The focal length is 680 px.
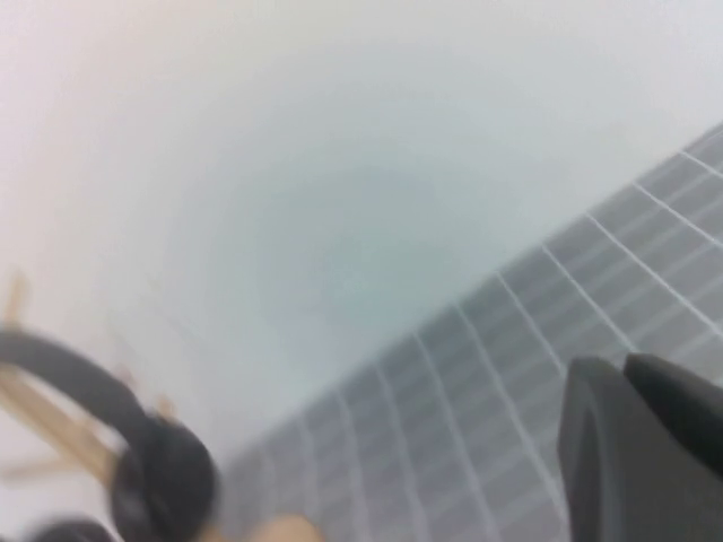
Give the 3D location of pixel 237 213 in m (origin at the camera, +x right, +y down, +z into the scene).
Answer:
(-0.081, -0.045, 0.480)

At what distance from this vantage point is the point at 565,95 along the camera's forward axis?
0.482 metres

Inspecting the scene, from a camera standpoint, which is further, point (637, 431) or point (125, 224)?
point (125, 224)

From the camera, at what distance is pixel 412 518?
1.433 feet

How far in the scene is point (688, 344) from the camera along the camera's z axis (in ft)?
1.295

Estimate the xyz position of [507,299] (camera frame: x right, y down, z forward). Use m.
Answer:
(0.120, 0.017, 0.527)

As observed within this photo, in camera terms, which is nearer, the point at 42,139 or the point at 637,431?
the point at 637,431

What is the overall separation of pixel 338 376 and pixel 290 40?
0.273 meters

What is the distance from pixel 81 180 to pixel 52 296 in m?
0.092

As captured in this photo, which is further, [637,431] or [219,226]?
[219,226]

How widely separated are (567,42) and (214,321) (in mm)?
320

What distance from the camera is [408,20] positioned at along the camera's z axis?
1.437 ft

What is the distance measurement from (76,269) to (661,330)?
0.386 meters

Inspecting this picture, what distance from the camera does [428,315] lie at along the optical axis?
0.559 m

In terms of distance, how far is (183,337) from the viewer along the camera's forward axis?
0.520 m

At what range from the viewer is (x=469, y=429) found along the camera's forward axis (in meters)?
0.459

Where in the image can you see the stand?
[45,419]

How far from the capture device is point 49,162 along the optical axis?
44.2cm
